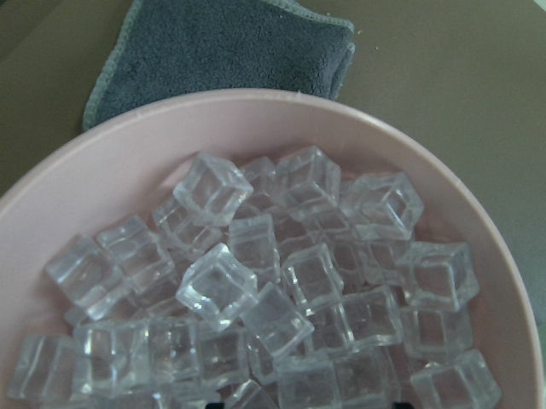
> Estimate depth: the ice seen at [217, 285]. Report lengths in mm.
Roughly 167 millimeters
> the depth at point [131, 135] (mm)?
Roughly 128 millimeters
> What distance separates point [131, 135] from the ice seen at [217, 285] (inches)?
Roughly 2.9 inches
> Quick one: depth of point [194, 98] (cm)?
Roughly 12.8 centimeters
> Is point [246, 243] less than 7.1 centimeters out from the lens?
No
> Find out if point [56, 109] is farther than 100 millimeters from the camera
Yes
